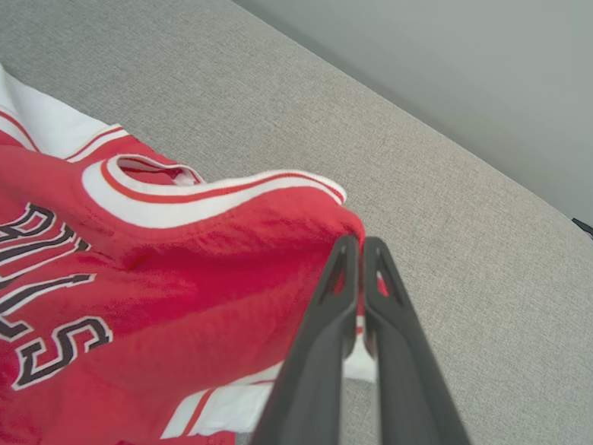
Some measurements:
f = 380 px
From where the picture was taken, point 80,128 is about 30 cm away.
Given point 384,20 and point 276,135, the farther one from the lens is point 384,20.
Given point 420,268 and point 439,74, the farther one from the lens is point 439,74.
